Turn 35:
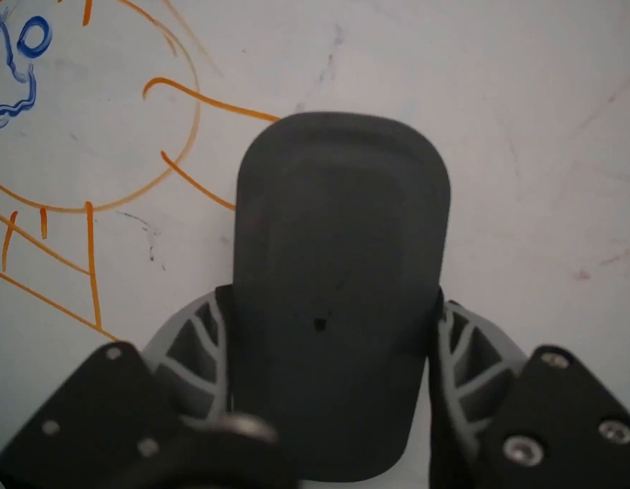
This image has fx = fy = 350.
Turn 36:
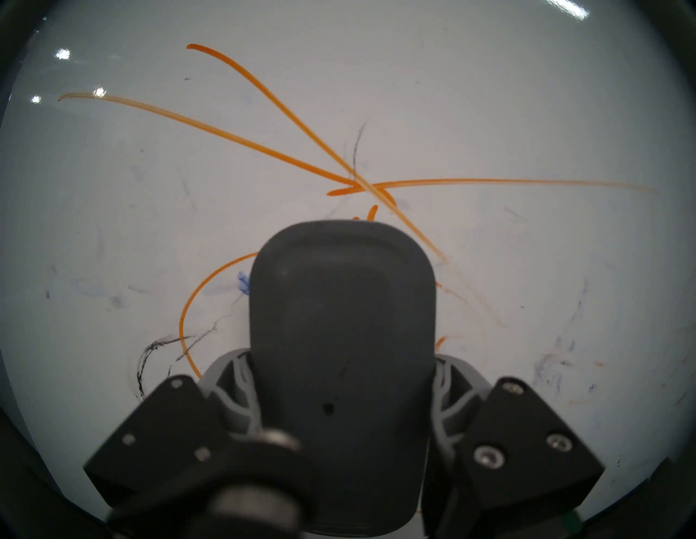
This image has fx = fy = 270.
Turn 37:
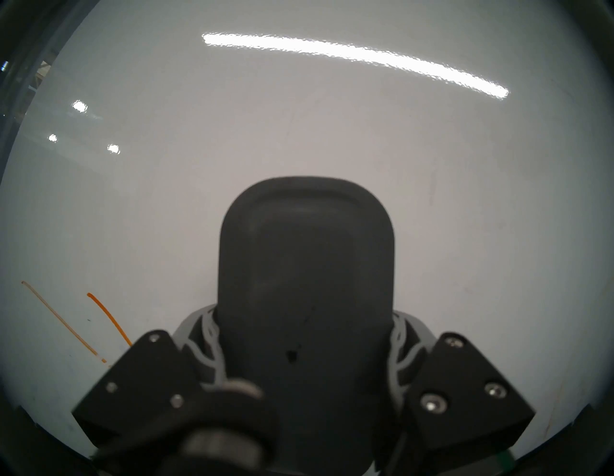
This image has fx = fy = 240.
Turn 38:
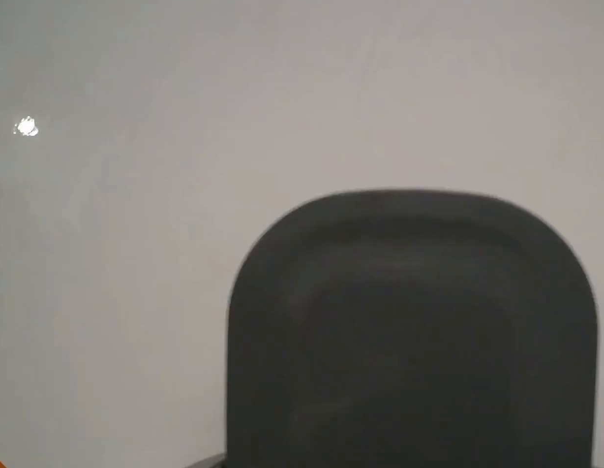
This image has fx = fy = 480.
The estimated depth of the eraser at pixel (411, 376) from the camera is 0.089 m.
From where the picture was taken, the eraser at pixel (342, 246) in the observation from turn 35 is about 0.093 m away.
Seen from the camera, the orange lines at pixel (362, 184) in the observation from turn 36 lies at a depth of 0.088 m.
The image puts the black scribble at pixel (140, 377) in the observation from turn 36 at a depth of 0.107 m.
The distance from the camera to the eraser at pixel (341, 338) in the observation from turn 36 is 0.094 m.
